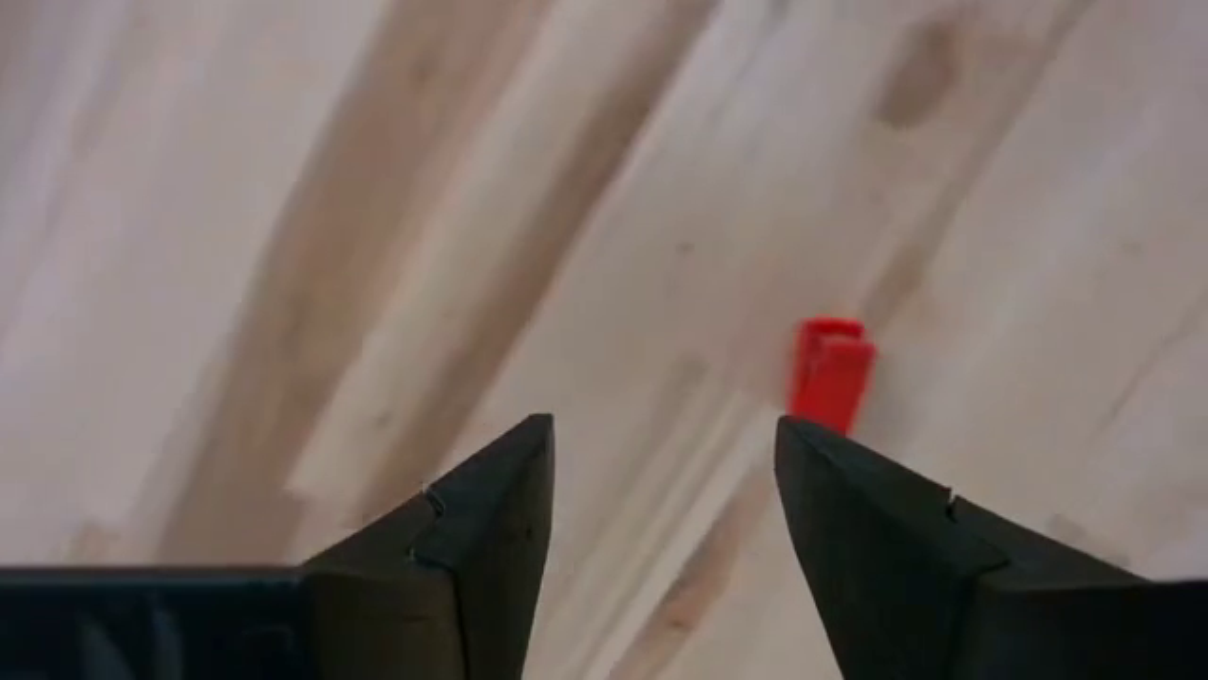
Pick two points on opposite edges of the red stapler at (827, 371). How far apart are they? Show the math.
True span ~ 2.5 cm
Endpoints: (790, 361), (868, 383)
Span in the image = sqrt((868 - 790)**2 + (383 - 361)**2) = 81 px
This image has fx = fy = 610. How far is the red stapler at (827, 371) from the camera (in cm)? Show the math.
Distance = focal length * true span / span in the image = 610 * 2.5 / 81 = 18.8 cm
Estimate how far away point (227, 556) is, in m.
0.213
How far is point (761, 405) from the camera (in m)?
0.203
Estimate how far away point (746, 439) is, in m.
0.205
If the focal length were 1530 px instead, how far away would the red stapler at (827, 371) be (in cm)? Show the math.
Distance = focal length * true span / span in the image = 1530 * 2.5 / 81 = 47.2 cm
